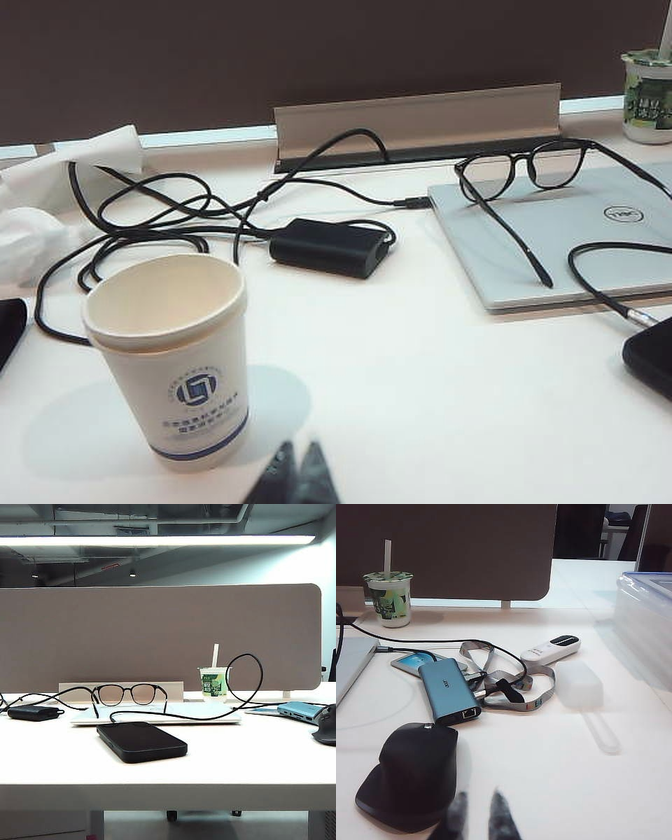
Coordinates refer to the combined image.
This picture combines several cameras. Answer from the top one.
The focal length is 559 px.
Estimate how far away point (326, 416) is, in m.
0.321
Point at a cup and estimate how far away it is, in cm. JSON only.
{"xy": [174, 355], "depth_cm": 24.8}
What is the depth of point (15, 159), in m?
0.771
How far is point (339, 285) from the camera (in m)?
0.441
